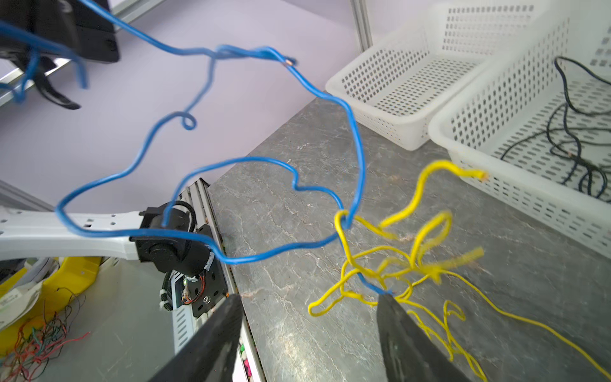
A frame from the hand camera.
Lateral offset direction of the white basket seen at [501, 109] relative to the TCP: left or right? right
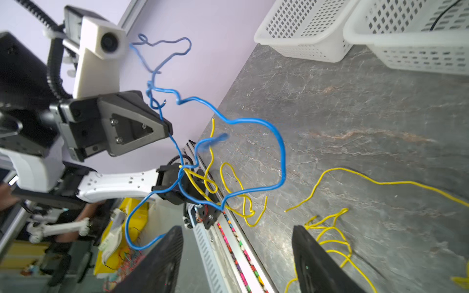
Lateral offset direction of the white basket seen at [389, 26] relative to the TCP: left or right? right
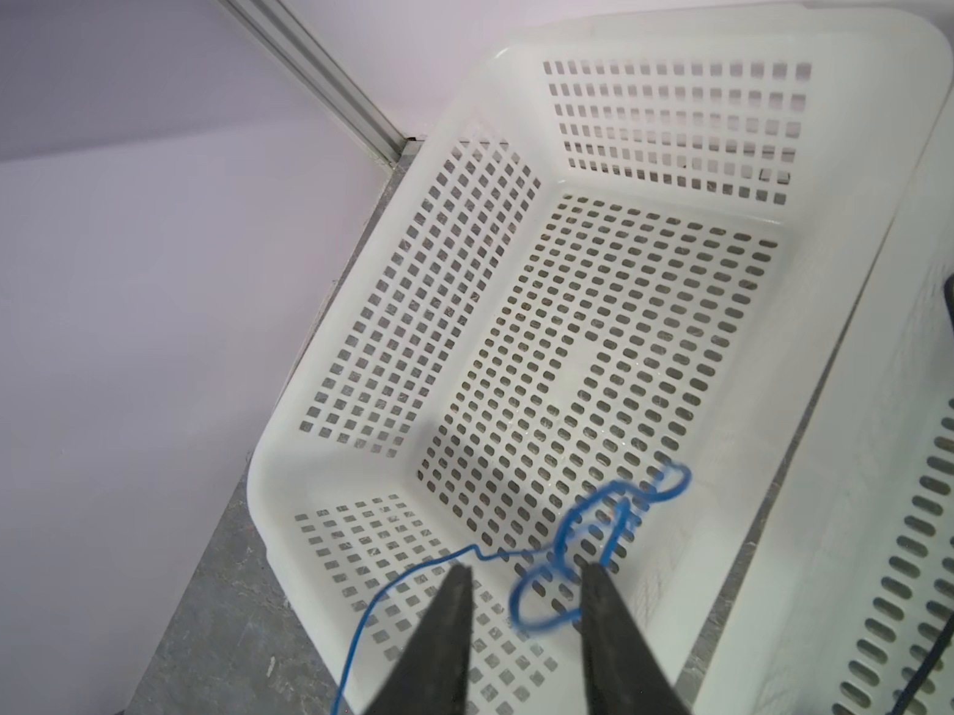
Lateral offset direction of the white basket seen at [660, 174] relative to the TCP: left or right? right
